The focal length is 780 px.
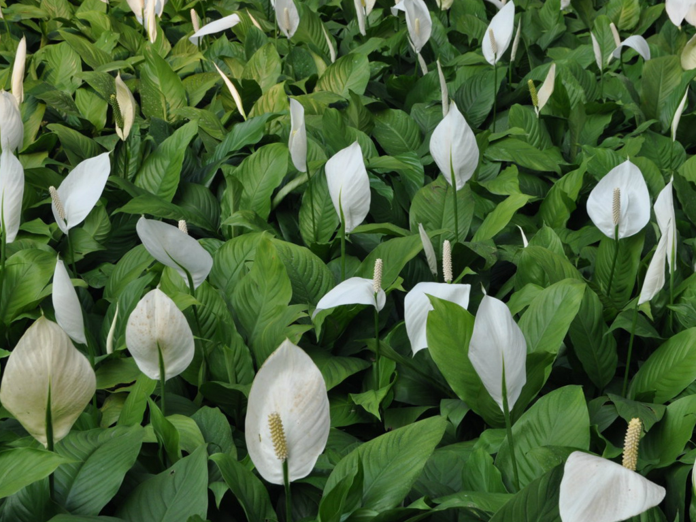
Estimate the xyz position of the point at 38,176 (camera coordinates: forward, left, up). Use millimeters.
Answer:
(1717, 673, 183)

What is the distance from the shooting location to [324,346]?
132cm

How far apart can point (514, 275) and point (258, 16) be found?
5.52ft

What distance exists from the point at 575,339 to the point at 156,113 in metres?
1.36

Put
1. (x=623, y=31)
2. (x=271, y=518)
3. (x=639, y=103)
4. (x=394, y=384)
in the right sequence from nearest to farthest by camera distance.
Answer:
1. (x=271, y=518)
2. (x=394, y=384)
3. (x=639, y=103)
4. (x=623, y=31)

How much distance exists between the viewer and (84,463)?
1.01m

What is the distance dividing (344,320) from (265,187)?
0.49m

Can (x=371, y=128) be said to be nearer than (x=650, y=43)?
Yes

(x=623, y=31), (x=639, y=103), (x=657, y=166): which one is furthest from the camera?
(x=623, y=31)

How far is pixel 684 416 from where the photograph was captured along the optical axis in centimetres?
108

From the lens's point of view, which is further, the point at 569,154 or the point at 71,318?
the point at 569,154

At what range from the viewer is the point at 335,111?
186cm

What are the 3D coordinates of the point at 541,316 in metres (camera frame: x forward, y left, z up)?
(1.21, -0.30, -0.09)

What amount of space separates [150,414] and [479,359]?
0.52 m

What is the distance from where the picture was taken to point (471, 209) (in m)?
1.59

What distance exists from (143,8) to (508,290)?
156cm

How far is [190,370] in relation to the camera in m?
1.23

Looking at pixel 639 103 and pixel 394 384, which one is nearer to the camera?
pixel 394 384

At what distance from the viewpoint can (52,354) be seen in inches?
31.8

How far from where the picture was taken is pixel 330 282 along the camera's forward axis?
1.39m

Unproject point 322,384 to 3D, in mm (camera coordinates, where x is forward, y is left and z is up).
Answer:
(749, 25, -118)

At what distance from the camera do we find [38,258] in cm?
143

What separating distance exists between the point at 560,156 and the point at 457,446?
3.27 ft
